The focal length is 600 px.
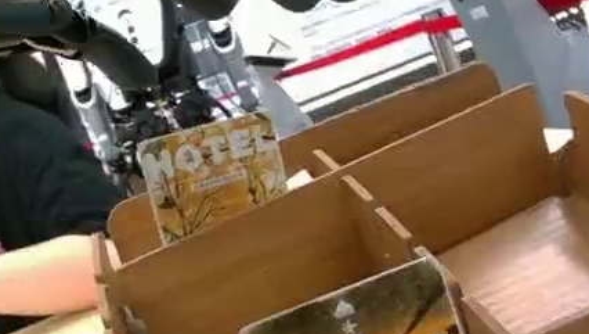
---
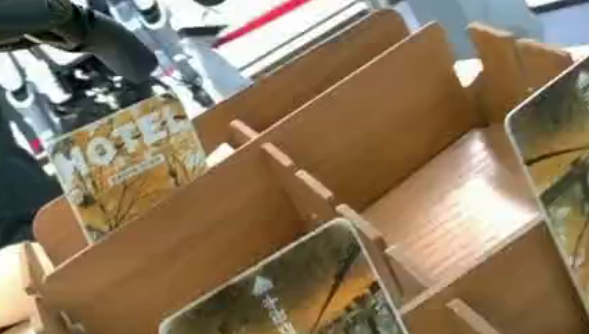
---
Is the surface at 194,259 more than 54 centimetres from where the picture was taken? No
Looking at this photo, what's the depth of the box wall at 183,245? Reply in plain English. From the viewpoint of this photo, the box wall at 183,245 is 22.6 centimetres away.
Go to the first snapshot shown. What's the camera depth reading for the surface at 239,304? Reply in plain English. Looking through the camera, the surface at 239,304 is about 23.3 centimetres away.
